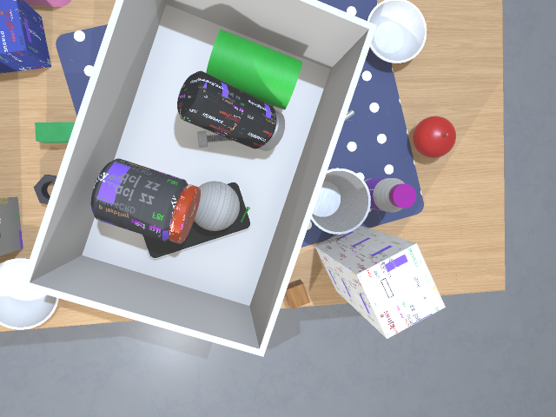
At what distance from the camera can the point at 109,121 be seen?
0.520m

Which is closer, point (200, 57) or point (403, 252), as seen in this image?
point (403, 252)

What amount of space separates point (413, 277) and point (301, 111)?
297 mm

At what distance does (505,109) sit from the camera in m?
1.494

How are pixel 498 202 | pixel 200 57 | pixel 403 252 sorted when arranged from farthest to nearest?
pixel 498 202 > pixel 200 57 > pixel 403 252

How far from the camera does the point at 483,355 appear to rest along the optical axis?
5.047ft

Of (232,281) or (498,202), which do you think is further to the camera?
(498,202)

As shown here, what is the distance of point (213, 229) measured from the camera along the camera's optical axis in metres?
0.571

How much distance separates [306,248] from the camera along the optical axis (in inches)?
25.58

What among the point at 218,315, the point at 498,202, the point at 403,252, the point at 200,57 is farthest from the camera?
the point at 498,202

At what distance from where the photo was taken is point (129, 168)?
497 mm

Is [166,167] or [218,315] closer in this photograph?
[218,315]

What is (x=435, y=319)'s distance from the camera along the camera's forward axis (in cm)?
150.7

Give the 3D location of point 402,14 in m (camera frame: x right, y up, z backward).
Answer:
(0.181, 0.282, -0.631)

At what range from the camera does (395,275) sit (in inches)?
17.79

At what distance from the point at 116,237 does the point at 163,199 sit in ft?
0.550

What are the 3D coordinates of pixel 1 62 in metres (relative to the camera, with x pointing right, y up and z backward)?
(-0.345, 0.182, -0.542)

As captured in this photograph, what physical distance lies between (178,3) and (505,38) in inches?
51.68

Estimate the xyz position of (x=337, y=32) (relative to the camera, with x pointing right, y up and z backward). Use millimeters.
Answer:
(69, 204, -503)

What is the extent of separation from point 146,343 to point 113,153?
0.963 m

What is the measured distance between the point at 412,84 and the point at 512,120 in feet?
3.436

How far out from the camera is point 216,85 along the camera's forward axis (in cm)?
50.6

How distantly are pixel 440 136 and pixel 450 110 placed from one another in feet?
0.285
